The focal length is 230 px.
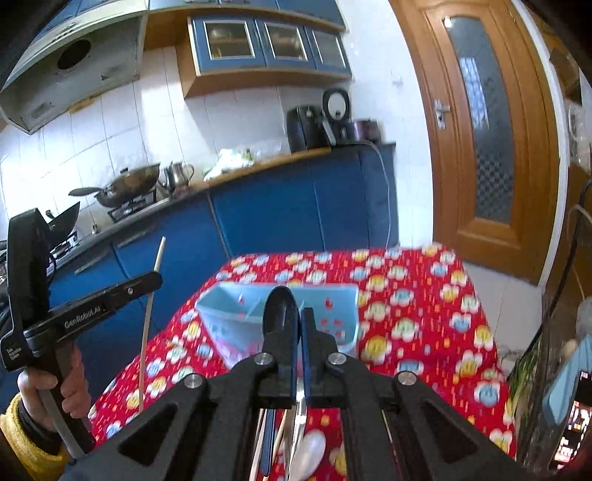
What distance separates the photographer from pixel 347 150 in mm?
1055

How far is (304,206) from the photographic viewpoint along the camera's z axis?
989 millimetres

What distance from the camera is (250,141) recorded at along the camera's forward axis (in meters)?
1.237

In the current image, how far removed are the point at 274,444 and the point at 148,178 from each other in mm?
920

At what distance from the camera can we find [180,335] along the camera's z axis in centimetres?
37.5

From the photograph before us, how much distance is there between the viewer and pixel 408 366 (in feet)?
0.791

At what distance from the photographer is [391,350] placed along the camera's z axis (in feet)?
0.854

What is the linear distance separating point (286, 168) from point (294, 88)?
3.013ft

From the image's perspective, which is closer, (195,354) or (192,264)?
(195,354)

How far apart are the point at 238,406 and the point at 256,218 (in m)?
0.840

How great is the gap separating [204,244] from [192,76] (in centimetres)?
81.6

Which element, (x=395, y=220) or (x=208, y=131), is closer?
(x=208, y=131)

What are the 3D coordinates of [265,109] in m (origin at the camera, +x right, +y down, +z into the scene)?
(-0.199, -0.947, 1.222)

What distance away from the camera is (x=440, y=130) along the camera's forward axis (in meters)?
0.973

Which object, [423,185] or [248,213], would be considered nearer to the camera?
[248,213]

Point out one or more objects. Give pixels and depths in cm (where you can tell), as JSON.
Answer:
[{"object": "light-blue utensil box", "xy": [344, 311], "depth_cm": 24.7}, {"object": "bench", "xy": [426, 315], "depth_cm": 29.0}, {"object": "white spoon", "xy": [309, 453]}, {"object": "black spoon", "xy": [280, 311], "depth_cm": 12.4}]

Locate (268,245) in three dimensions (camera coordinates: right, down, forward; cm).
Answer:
(-11.7, -5.0, 92.6)

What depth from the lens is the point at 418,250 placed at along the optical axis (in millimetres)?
449
